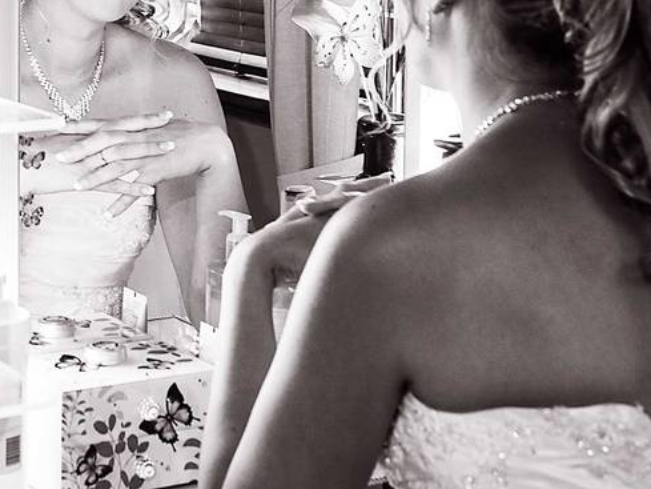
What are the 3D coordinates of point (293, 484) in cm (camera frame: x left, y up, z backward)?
(3, -20, -137)

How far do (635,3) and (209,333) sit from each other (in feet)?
2.97

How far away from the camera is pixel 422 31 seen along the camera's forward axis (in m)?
1.40

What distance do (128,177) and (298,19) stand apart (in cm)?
31

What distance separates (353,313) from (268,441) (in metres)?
0.15

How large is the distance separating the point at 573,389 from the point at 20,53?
0.91 metres

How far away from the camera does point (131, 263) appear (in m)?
2.04

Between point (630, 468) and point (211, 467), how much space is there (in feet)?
1.32

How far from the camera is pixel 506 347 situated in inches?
51.1

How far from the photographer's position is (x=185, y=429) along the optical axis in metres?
1.99

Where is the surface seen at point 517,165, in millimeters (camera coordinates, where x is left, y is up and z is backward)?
(-160, 65, -1320)

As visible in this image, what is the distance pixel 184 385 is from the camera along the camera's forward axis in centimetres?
196

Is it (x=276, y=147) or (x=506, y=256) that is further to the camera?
(x=276, y=147)

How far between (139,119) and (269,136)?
0.19 m

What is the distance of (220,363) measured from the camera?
1.56m

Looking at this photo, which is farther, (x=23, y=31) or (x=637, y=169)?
(x=23, y=31)

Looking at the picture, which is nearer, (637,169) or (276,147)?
(637,169)

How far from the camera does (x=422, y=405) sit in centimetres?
134

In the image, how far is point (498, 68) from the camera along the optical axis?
54.3 inches

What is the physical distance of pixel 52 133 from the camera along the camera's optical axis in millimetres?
1963

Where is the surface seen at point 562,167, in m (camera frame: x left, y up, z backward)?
(-0.20, 0.06, -1.33)
